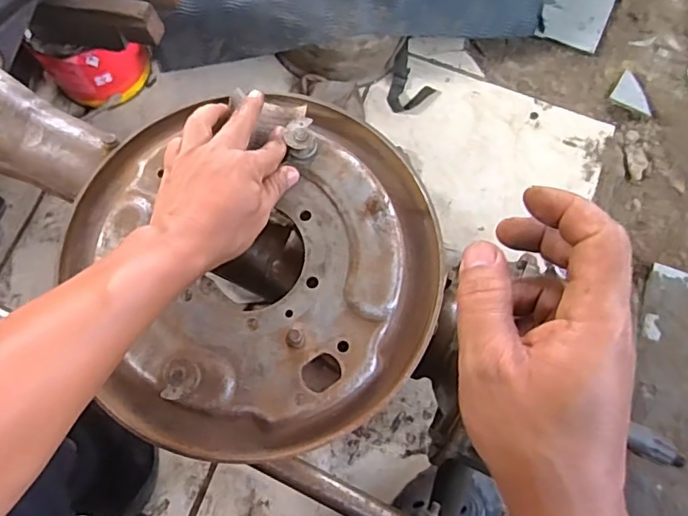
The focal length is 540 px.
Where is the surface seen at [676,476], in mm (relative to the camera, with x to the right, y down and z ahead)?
(435, 287, 734)

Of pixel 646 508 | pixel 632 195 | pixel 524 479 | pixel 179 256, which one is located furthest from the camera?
pixel 632 195

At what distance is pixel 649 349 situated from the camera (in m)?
0.784

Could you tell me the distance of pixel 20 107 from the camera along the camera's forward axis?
0.468m

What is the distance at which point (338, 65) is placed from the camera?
0.828 metres

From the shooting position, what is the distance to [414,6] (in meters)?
0.792

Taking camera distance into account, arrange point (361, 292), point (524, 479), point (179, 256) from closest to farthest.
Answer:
point (524, 479) < point (179, 256) < point (361, 292)

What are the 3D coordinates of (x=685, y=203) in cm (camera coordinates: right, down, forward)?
(52.8, -8.4, 86.7)

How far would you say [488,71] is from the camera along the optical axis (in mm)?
906

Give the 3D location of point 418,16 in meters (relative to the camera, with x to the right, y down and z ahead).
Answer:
(0.108, -0.353, 0.796)

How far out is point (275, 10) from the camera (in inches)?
29.80

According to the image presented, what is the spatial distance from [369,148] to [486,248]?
247 millimetres

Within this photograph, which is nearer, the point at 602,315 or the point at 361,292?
the point at 602,315

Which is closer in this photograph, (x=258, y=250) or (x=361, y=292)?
(x=361, y=292)

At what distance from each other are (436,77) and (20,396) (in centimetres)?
79.7

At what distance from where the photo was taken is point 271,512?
0.701m

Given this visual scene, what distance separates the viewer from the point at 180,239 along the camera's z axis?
34.7 centimetres

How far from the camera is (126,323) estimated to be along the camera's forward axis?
315mm

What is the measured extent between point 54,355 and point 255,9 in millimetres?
626

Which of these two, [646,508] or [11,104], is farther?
[646,508]

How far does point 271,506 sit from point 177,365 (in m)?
0.409

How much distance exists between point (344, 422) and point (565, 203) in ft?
0.744

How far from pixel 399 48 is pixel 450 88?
0.347ft
